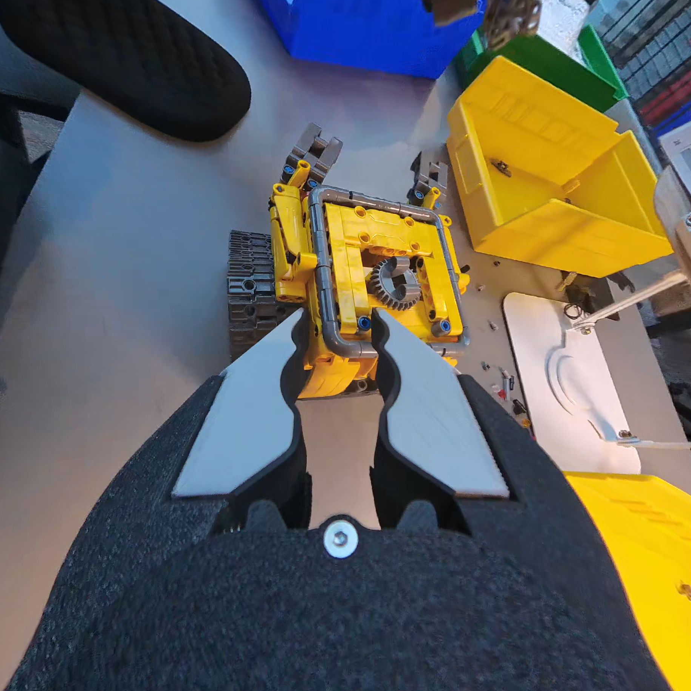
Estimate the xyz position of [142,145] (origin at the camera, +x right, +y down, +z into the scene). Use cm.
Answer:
(-16.9, -16.6, 25.2)

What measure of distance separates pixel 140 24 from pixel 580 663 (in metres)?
0.45

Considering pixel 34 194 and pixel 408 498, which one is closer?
pixel 408 498

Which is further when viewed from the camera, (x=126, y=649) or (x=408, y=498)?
(x=408, y=498)

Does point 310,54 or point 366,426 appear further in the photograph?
point 310,54

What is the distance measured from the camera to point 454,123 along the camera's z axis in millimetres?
392

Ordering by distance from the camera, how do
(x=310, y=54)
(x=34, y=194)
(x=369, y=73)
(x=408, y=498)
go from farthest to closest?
(x=369, y=73) > (x=310, y=54) > (x=34, y=194) > (x=408, y=498)

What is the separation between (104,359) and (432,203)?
0.788 ft

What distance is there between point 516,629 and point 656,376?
1.968 feet

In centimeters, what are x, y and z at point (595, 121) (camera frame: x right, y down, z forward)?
(35.8, -32.2, 43.6)

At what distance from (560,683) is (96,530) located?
0.07 m

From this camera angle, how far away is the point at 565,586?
0.164 feet

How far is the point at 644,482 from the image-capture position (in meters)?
0.21

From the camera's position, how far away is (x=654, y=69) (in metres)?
3.52

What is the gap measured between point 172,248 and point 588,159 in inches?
24.83

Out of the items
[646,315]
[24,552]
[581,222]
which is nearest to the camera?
[24,552]

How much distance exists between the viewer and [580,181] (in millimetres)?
514

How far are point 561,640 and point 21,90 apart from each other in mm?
507

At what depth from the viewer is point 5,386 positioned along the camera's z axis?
0.17 m

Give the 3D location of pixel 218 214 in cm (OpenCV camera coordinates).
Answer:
(-10.9, -11.2, 25.9)

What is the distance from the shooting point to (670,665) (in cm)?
28.8

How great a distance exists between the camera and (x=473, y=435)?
0.07m

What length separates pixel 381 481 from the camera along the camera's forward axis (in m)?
0.08
